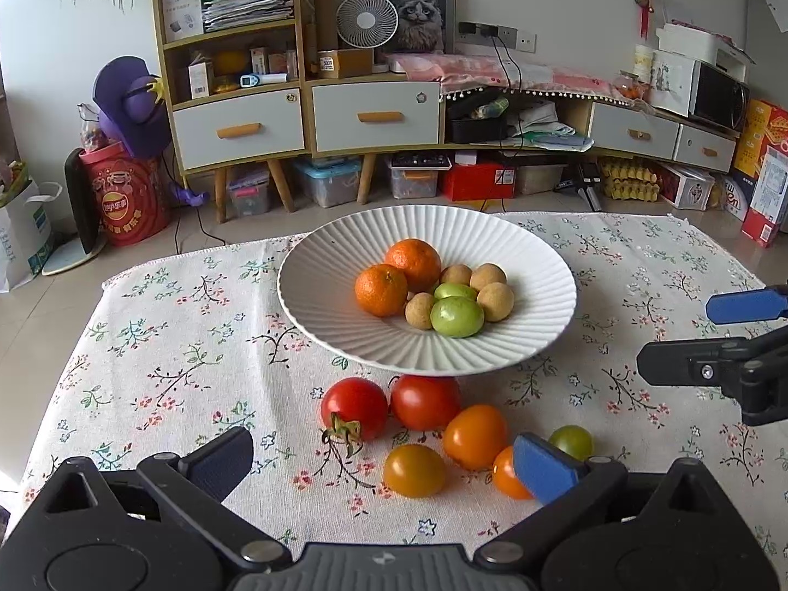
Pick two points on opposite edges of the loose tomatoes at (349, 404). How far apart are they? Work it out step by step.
True size ≈ 3.6 cm
Opposite edges: (324, 395), (387, 419)
Apparent size = √((387 - 324)² + (419 - 395)²) = 67 px
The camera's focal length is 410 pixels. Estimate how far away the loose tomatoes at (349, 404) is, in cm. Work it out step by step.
Distance from the camera = focal length · true size / apparent size = 410 · 3.6 / 67 = 22.0 cm
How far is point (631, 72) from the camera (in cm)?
116.1
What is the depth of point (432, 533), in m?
0.184
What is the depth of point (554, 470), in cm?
10.5
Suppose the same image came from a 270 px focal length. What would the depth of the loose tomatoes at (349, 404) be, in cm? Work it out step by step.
Distance from the camera = focal length · true size / apparent size = 270 · 3.6 / 67 = 14.5 cm
